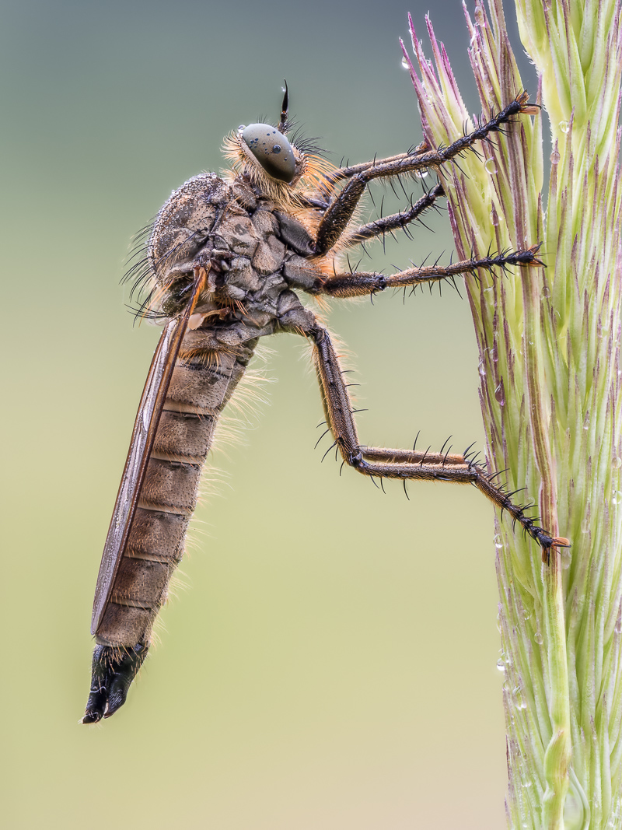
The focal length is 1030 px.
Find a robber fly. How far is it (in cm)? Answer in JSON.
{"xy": [216, 337], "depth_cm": 2.9}
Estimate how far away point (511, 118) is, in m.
0.018
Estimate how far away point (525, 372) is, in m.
0.018
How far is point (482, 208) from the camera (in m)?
0.019
